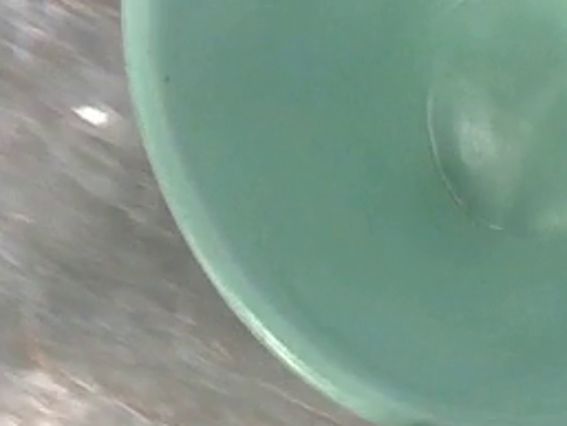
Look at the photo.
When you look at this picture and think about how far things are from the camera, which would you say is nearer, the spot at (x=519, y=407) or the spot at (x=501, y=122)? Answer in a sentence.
Pretty sure it's the spot at (x=519, y=407).

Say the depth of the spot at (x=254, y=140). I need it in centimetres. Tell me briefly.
Somewhere near 11.7 cm.

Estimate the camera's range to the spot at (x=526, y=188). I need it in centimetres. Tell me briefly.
Roughly 14.9 cm.

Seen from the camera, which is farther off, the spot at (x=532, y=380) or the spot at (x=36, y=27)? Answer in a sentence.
The spot at (x=36, y=27) is more distant.

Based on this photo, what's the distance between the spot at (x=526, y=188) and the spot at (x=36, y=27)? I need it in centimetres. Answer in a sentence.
I get 12.7 cm.

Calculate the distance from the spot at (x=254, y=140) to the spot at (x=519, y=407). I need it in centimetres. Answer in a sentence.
I'd say 4.4 cm.

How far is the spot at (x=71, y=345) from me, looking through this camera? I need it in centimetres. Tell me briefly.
22.5 cm.

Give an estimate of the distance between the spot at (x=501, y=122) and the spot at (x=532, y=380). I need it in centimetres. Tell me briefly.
About 5.8 cm apart.

